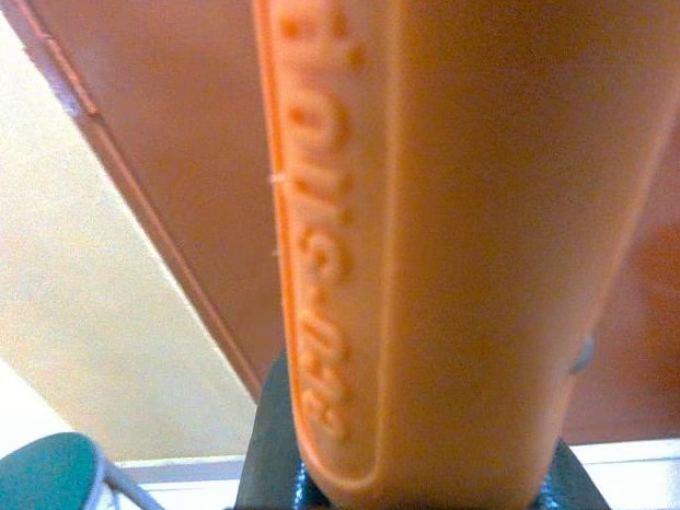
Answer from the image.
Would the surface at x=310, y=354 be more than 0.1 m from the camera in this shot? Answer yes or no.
no
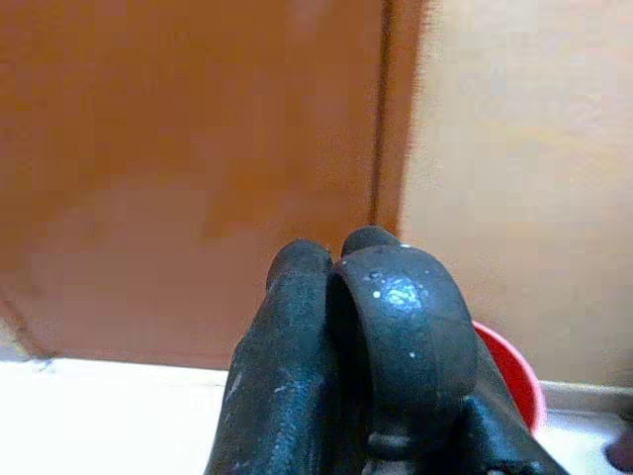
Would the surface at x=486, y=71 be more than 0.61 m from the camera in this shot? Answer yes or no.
no
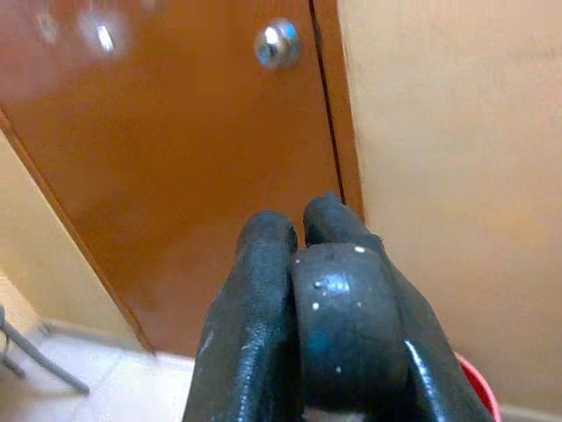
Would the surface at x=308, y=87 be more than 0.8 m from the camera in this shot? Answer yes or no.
no
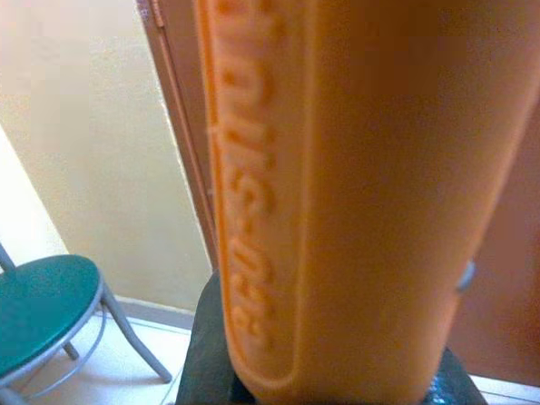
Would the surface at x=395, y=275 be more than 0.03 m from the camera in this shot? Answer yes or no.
yes
